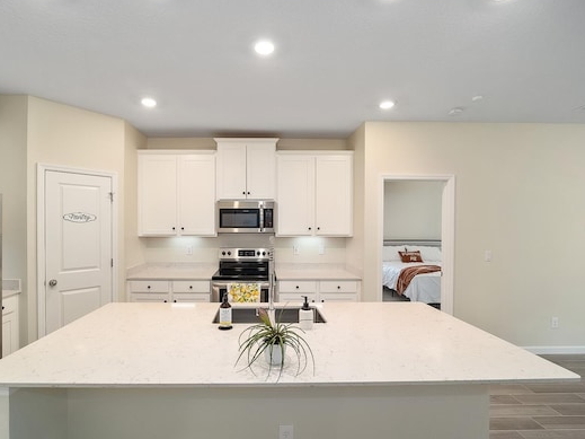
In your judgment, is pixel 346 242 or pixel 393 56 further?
pixel 346 242

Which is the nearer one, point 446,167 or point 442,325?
point 442,325

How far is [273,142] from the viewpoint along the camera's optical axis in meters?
4.11

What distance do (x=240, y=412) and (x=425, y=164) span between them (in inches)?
128

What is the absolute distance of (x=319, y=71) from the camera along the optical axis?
255 cm

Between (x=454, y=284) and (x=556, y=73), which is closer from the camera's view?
(x=556, y=73)

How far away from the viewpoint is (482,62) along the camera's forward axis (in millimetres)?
2513

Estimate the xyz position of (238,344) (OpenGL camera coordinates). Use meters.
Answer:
(-0.28, -0.65, -1.68)

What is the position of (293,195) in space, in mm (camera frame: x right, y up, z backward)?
(0, 294, -4181)

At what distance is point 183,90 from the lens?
2.83 metres

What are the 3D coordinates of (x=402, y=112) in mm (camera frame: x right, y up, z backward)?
(1113, 1091, -3520)

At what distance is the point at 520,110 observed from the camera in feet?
11.8

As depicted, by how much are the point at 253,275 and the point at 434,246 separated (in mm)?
4628

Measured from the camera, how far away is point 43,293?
9.50 ft

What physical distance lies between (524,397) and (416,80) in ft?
9.32

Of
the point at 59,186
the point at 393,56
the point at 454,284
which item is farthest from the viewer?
the point at 454,284

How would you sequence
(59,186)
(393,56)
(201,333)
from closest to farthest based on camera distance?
(201,333), (393,56), (59,186)

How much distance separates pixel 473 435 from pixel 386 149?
2.82 m

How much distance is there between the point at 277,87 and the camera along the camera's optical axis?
2816mm

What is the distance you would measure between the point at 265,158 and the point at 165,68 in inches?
72.4

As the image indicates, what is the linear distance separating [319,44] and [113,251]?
289 centimetres

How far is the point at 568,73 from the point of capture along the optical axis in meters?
2.77

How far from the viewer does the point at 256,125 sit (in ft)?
12.8
